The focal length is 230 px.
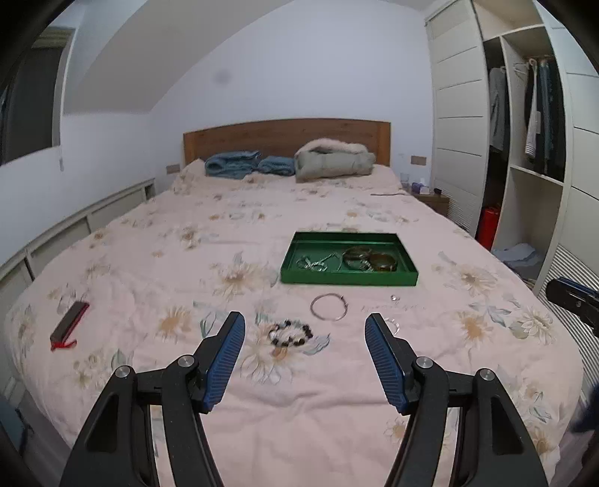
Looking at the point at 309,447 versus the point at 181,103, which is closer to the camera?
the point at 309,447

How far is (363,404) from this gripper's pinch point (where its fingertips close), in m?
0.206

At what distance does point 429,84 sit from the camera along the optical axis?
1457 millimetres

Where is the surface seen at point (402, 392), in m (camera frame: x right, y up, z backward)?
(0.034, -0.047, -0.064)

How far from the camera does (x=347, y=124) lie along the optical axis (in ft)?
5.498

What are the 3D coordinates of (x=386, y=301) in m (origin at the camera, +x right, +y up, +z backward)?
(0.157, -0.089, -0.420)

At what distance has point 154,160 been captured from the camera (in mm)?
1830

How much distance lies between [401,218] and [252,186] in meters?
0.982

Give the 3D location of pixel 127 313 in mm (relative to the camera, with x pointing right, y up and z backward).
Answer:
(-381, -125, -376)

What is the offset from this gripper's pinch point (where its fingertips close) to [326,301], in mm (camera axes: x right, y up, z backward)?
(41, -54, -303)

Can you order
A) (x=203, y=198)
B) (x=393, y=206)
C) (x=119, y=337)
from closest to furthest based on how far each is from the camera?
1. (x=119, y=337)
2. (x=393, y=206)
3. (x=203, y=198)

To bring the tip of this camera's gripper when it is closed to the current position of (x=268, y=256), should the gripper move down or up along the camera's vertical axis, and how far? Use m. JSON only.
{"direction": "up", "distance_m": 0.032}

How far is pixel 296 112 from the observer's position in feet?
5.478

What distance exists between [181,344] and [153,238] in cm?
58.9

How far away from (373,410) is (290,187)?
1.301 metres

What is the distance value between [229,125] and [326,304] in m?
1.877

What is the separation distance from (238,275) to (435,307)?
1.406 feet

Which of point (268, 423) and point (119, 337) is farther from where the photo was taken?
point (119, 337)

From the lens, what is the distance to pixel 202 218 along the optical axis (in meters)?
0.890

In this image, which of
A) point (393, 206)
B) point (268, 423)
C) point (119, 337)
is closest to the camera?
point (268, 423)

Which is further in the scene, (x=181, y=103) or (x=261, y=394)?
(x=181, y=103)

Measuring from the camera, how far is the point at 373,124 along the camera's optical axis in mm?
1657

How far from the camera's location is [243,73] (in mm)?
1493

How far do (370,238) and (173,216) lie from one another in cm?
89.0

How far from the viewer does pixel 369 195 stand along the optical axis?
117.6 cm

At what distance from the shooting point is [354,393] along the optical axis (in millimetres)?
258

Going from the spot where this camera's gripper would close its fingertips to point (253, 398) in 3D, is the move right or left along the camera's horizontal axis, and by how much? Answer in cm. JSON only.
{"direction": "left", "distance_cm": 6.7}
